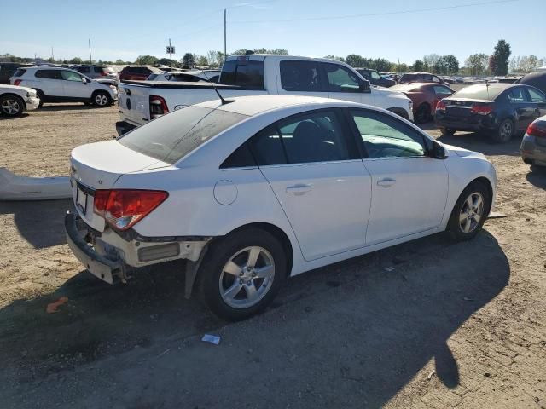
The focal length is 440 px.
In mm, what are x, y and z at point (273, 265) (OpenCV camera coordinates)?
(3, 477, 3441)

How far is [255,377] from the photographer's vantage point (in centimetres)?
283

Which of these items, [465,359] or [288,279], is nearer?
[465,359]

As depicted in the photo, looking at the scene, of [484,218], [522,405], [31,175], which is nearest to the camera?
[522,405]

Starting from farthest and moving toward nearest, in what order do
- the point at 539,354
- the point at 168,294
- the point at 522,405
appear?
the point at 168,294 > the point at 539,354 > the point at 522,405

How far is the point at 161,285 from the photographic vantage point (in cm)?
395

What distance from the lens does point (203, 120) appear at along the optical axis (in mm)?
3668

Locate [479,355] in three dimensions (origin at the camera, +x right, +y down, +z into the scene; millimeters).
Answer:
(1453, 1068, 3104)

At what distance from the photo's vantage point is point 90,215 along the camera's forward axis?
10.5 feet

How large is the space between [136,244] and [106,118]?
48.3 ft

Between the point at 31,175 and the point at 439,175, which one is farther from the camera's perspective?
the point at 31,175

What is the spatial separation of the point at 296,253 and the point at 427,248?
2.07 meters

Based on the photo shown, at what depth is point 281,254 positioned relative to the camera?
3.44m

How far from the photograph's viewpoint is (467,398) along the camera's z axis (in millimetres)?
2711

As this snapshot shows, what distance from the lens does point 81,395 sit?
103 inches

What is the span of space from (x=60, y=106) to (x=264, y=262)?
795 inches

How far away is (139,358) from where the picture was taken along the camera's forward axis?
117 inches

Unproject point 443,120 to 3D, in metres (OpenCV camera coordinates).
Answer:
(4.75, -2.34, 12.27)

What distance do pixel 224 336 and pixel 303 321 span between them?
636 mm

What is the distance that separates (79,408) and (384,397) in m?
1.80

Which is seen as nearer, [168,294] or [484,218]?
[168,294]

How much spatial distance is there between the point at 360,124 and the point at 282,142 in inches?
35.7

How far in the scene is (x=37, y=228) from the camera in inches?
203
